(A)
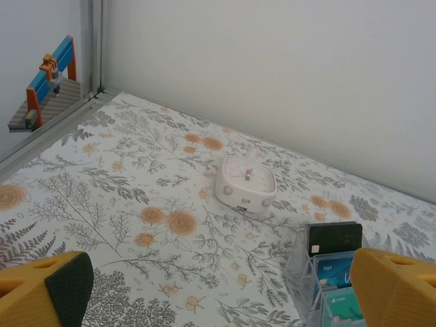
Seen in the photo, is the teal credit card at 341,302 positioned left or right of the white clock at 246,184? right
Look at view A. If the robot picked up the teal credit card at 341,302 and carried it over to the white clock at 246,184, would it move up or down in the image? up
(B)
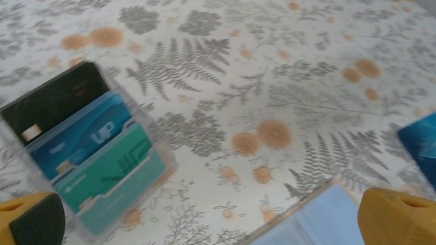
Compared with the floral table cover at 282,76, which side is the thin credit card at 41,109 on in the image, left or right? left
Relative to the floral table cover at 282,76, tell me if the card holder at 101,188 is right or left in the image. left
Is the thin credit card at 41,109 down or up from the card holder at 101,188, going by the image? up
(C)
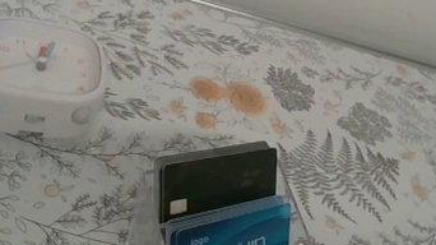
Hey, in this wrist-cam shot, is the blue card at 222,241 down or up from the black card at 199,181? down
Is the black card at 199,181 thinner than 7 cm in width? yes
